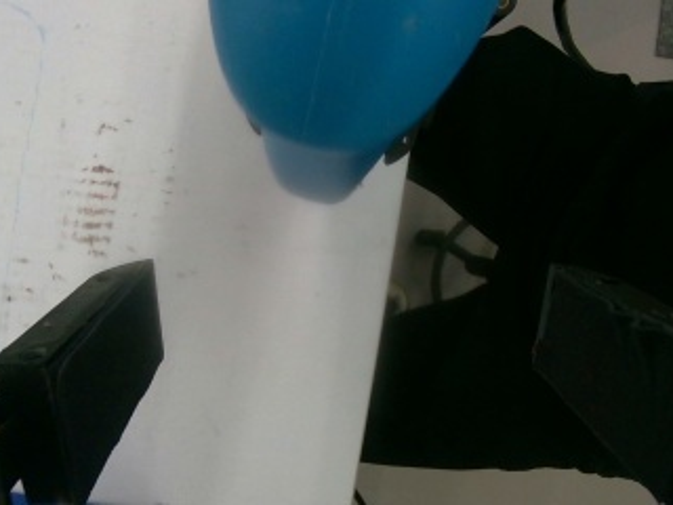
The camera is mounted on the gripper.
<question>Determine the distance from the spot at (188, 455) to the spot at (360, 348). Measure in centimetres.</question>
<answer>16.1 centimetres</answer>
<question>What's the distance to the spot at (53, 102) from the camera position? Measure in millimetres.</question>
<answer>343 millimetres</answer>
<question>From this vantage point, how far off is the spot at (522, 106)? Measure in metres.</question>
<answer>0.469 metres</answer>
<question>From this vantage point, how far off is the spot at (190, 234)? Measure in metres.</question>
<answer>0.354 metres</answer>
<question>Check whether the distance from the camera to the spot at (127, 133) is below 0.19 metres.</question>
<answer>No</answer>
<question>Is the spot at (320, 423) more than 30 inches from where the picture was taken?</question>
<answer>No</answer>
